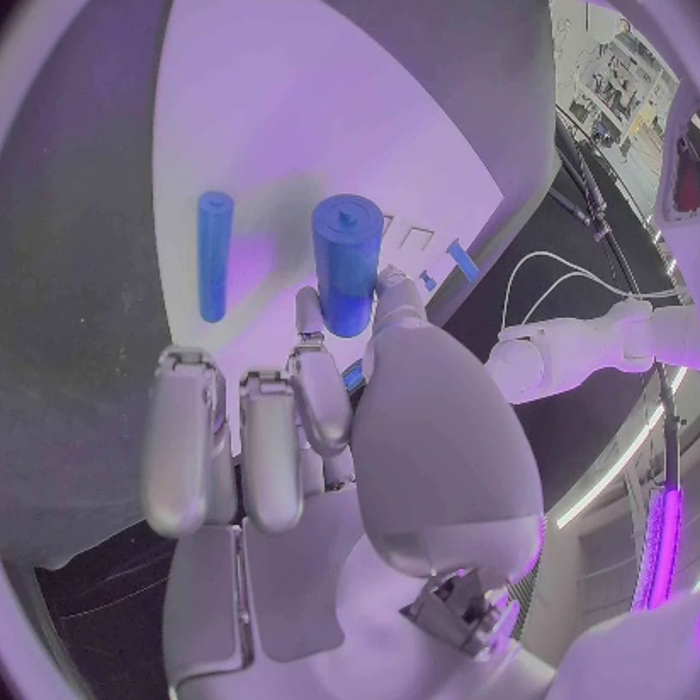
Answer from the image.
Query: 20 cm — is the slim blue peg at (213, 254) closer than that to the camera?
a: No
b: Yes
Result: b: Yes
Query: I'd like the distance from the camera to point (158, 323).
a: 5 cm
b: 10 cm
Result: b: 10 cm
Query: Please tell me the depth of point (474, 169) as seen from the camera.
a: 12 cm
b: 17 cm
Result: b: 17 cm
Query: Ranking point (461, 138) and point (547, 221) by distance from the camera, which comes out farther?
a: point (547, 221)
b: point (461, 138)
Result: a: point (547, 221)
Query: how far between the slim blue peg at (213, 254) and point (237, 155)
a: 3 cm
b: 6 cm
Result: a: 3 cm
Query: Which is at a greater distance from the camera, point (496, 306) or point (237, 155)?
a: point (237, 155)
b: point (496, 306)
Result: b: point (496, 306)
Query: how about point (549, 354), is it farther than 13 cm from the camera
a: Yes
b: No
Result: a: Yes
